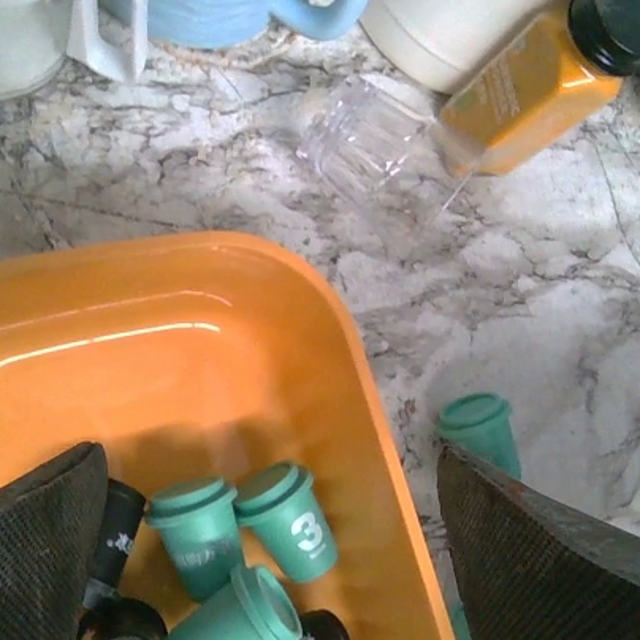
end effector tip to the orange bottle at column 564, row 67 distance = 25 cm
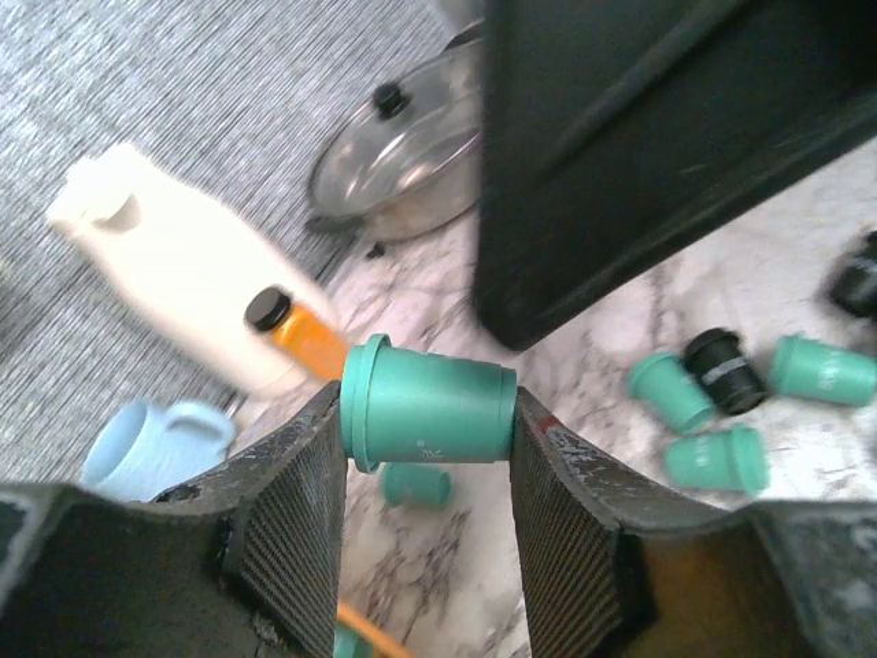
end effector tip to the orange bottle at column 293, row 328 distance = 33 cm
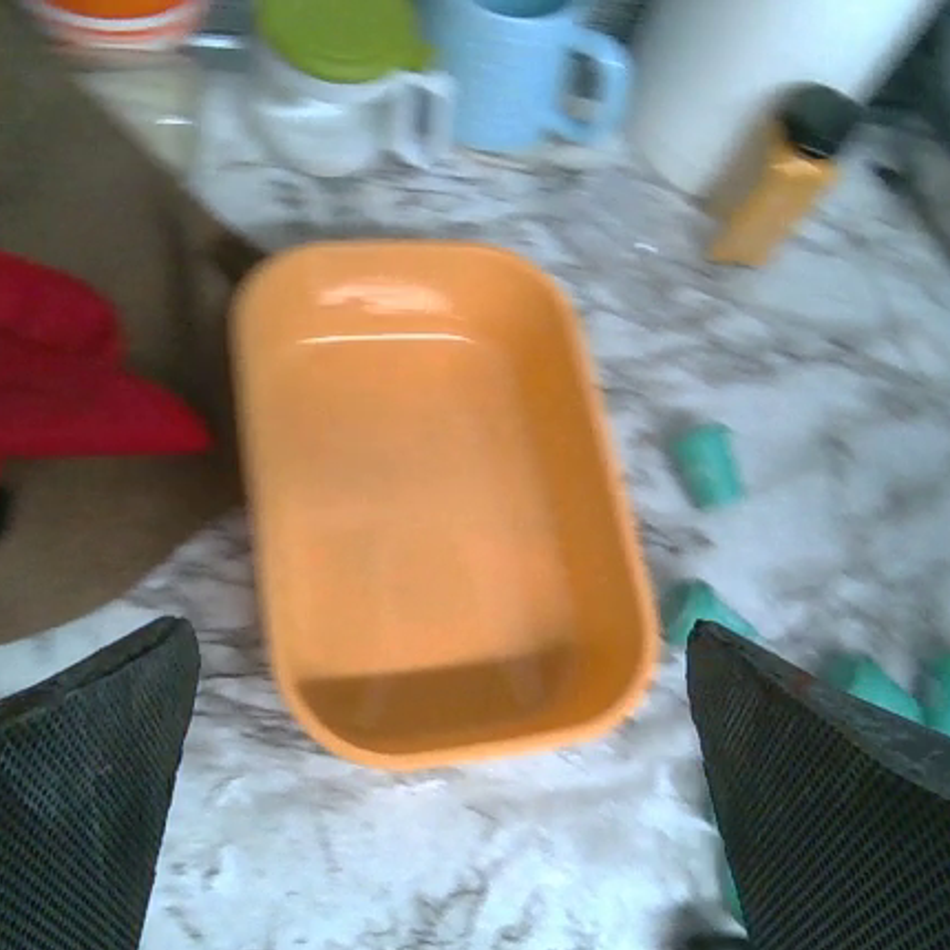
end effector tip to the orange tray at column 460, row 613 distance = 27 cm
